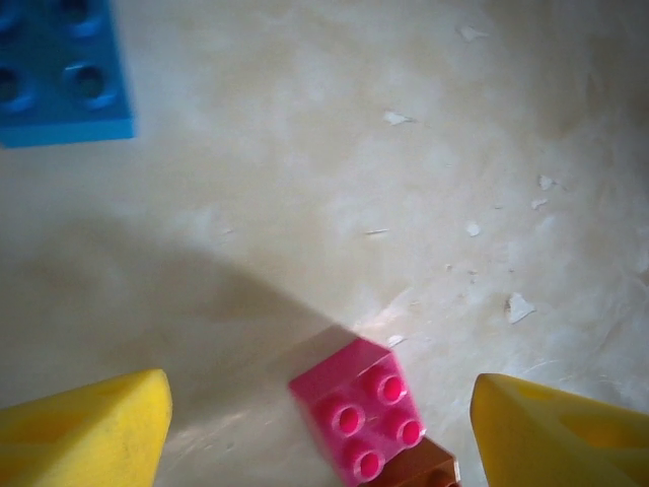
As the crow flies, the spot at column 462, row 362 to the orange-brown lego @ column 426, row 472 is forty-seven millimetres.
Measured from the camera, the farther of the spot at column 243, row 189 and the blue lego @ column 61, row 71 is the spot at column 243, row 189.
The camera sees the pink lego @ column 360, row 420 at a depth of one hundred thirteen millimetres.
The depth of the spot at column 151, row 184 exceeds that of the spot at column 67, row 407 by forty-one millimetres.
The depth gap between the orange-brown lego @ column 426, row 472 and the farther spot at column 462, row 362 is thirty-one millimetres.
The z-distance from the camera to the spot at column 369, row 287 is one hundred forty-two millimetres.
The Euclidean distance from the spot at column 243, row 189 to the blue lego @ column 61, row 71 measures fifty-four millimetres.
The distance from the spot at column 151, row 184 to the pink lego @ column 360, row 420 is ninety millimetres.
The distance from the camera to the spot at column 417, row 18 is one hundred forty-eight millimetres.
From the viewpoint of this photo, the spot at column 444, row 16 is one hundred fifty-three millimetres away.
